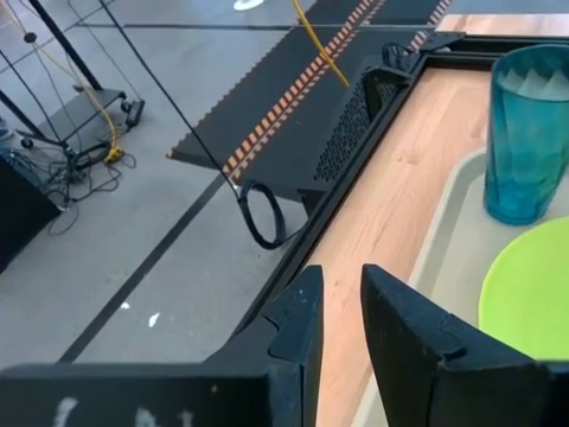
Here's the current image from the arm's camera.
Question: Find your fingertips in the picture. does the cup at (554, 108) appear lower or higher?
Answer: In the picture, the cup at (554, 108) appears higher than the fingertips.

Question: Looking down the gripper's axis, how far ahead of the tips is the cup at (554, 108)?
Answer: About 202 millimeters along the axis.

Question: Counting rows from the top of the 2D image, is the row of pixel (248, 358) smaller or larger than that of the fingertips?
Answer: The row number is larger for pixel (248, 358).

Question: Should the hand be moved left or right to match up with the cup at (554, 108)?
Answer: Right, judging by the image.

